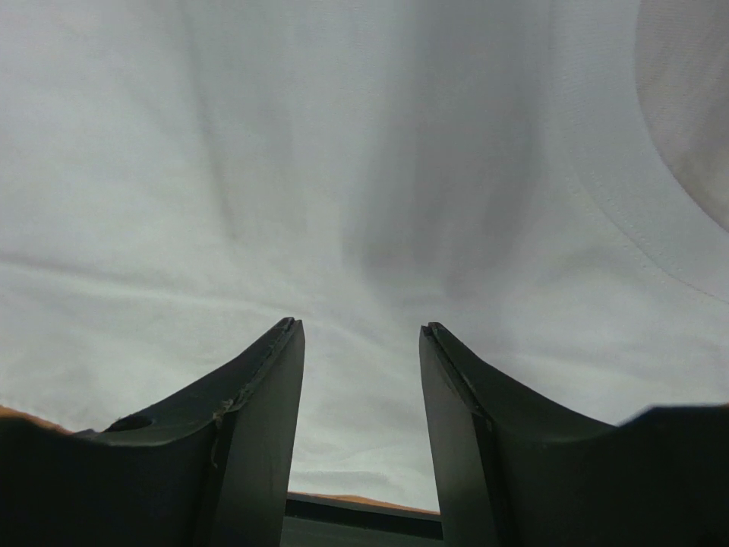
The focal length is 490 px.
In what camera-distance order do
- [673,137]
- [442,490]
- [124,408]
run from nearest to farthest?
[442,490] → [673,137] → [124,408]

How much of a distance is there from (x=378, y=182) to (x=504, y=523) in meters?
0.11

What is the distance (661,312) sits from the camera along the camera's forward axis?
0.17 metres

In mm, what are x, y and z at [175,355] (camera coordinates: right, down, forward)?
(-90, 39, 233)

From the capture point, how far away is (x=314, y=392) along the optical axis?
229 mm

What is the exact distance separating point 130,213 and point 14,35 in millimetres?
65

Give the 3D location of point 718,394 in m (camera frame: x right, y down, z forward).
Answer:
(0.133, 0.045, 0.183)

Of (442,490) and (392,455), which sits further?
(392,455)

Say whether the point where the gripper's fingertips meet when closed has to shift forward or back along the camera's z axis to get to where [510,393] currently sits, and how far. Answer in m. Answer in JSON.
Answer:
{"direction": "back", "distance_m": 0.061}

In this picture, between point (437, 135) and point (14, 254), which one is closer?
point (437, 135)

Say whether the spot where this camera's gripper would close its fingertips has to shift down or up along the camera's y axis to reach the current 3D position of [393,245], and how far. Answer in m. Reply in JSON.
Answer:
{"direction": "up", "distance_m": 0.026}

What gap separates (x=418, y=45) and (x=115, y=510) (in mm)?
123

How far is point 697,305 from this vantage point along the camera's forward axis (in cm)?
16.1

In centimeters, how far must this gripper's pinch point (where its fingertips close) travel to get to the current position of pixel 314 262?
4.2

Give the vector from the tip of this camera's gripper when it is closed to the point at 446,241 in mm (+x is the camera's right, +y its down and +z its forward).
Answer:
(29, -27, 15)

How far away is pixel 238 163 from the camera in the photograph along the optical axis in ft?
0.53

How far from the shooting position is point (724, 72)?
11.9cm

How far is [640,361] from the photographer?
180mm

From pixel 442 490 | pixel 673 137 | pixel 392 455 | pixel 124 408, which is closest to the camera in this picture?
pixel 442 490

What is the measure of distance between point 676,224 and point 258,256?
0.14 meters

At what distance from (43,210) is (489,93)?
0.570 feet

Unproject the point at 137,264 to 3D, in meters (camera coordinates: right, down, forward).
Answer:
(-0.094, -0.004, 0.200)

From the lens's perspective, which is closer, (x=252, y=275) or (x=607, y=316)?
(x=607, y=316)

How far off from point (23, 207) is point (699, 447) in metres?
0.23

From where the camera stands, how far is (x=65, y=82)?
6.14 inches

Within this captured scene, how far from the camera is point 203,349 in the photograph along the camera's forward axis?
226 millimetres

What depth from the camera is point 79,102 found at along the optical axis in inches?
6.27
